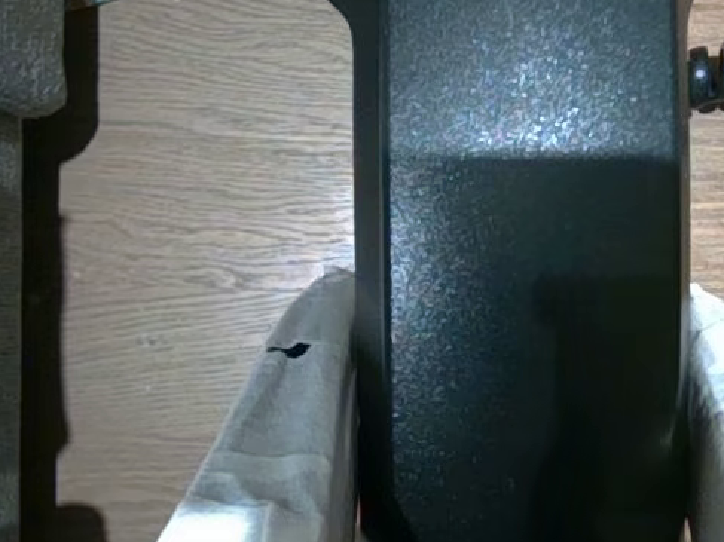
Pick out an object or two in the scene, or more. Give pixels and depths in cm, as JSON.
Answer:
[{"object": "handset", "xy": [512, 138], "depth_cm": 8.9}]

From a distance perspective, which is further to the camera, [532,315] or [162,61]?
[162,61]

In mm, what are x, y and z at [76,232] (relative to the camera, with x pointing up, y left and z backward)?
(33, 255, -885)

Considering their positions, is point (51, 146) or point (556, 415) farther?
point (51, 146)

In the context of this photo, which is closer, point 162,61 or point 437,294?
point 437,294

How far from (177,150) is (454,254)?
822 millimetres

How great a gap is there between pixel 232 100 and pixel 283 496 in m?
0.837

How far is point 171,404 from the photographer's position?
0.881 metres

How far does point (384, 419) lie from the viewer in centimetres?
8.9

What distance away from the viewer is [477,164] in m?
0.089

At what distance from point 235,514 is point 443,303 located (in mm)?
29

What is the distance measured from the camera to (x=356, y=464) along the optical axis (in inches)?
3.55

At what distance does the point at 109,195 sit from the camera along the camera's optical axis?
2.905 feet

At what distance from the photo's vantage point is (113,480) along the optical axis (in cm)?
88.3

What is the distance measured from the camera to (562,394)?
0.087m

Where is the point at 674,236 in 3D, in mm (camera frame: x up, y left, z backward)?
(3, -29, -88)

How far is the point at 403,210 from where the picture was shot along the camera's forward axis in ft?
0.295
